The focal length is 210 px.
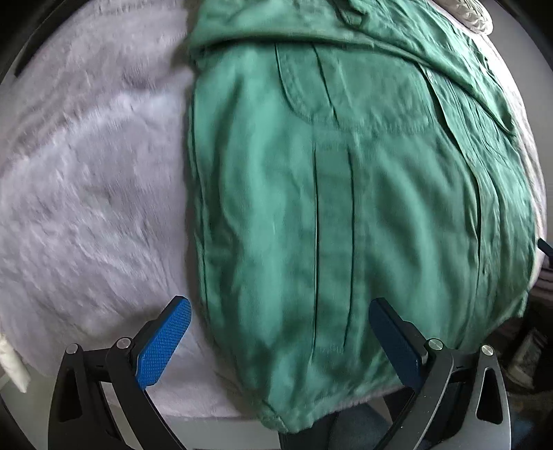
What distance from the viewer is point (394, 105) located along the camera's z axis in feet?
0.532

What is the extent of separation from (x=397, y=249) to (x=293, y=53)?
0.696ft

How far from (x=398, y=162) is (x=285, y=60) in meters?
0.145

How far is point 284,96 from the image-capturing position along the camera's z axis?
15.6cm

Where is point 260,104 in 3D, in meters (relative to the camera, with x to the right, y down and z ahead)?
(-0.014, -0.107, 0.151)

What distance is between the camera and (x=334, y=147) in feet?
0.524

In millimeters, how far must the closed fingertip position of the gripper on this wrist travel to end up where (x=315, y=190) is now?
81

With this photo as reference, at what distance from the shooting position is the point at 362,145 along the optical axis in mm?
161

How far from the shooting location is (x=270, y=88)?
15.3cm

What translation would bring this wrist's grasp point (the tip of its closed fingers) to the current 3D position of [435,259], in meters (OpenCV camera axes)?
(0.157, -0.009, 0.034)

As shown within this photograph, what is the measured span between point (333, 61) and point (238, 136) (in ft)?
0.432

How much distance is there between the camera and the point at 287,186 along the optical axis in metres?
0.160

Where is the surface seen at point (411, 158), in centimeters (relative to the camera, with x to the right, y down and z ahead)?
(12.9, -7.2, 16.3)

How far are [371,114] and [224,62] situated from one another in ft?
0.475

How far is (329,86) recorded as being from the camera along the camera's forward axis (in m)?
0.157

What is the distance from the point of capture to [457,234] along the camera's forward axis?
0.531ft

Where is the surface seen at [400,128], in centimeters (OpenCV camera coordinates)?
(12.2, -10.3, 16.2)

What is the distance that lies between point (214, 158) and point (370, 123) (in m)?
0.143

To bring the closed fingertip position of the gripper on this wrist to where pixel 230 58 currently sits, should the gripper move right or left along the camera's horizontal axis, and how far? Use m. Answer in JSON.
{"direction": "left", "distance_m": 0.042}

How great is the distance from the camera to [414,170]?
16.4cm

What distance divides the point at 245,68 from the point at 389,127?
146 mm
